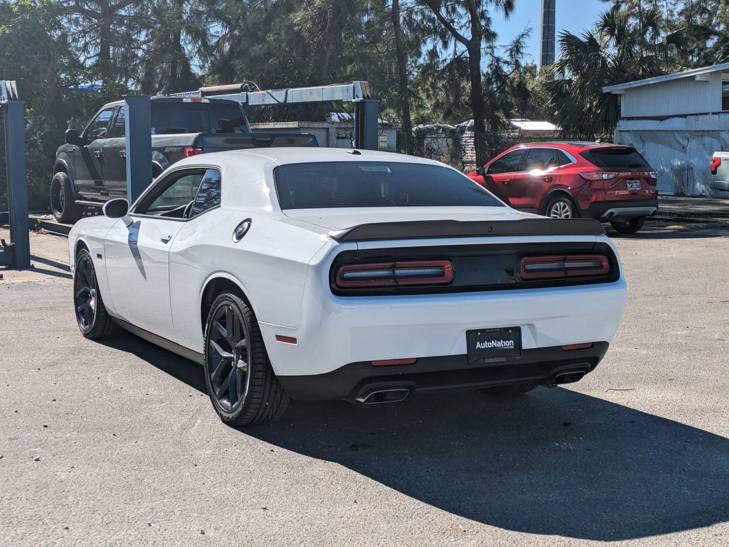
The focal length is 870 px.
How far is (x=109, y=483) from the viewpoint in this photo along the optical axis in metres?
3.97

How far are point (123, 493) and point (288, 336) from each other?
104 cm

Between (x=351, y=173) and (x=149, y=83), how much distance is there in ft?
75.1

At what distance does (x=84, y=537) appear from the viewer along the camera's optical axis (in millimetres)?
3418

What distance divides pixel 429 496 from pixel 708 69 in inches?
996

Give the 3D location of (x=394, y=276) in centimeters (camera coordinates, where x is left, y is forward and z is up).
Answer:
(-14, 418, -1)

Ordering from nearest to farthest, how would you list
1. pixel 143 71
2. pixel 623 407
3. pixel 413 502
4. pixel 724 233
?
1. pixel 413 502
2. pixel 623 407
3. pixel 724 233
4. pixel 143 71

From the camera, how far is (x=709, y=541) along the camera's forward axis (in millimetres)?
3418

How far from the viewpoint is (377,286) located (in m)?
4.16

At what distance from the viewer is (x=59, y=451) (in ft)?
14.5

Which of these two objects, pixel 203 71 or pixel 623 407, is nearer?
pixel 623 407

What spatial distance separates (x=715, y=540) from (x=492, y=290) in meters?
1.53

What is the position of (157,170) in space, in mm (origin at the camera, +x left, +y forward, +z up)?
(2937, 12328, 1457)

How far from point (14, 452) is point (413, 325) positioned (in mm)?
2117

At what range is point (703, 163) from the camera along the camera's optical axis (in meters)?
25.9

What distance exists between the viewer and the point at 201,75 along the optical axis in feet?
88.6

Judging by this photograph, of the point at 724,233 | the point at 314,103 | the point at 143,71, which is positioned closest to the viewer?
the point at 724,233

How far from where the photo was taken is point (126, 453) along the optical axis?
439 cm

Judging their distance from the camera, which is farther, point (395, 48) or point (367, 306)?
point (395, 48)

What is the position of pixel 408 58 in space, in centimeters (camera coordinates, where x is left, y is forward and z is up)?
(-146, 2889, 716)

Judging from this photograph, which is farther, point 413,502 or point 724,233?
point 724,233

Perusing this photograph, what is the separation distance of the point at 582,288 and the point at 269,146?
772 centimetres

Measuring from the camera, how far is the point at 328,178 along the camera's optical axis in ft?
17.4
